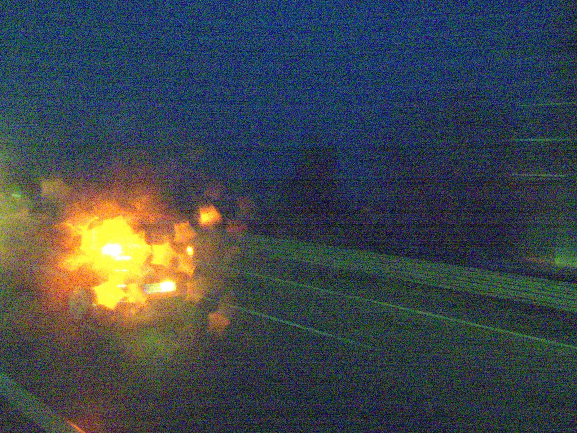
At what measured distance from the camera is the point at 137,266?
3787mm

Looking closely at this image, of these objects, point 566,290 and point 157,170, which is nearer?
point 566,290

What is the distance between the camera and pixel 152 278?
364 cm

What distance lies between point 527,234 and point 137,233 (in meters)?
12.3

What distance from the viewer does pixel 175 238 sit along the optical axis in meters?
3.78

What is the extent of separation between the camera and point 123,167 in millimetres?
33460

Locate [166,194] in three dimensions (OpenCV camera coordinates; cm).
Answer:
(-1164, -204, 3385)

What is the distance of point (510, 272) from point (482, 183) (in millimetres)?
17474

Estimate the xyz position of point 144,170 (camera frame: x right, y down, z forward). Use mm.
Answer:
(-13184, -4034, 32443)

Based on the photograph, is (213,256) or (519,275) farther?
(519,275)

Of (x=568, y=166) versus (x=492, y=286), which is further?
(x=568, y=166)

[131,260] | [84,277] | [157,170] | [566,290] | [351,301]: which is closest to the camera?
[131,260]

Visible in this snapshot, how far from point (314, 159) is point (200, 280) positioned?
2454 centimetres

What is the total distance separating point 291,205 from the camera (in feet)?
94.0

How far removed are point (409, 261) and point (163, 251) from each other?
9.76 metres

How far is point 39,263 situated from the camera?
471cm

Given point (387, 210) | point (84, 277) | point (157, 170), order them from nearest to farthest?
point (84, 277) → point (387, 210) → point (157, 170)

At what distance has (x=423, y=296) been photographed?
1127 centimetres

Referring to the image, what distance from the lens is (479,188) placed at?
2668 centimetres

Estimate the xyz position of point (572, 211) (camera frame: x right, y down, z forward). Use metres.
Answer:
(8.84, -0.14, 11.23)

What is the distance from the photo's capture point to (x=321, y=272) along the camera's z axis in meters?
13.4

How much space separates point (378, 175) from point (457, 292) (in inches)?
576

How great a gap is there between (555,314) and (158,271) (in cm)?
1082
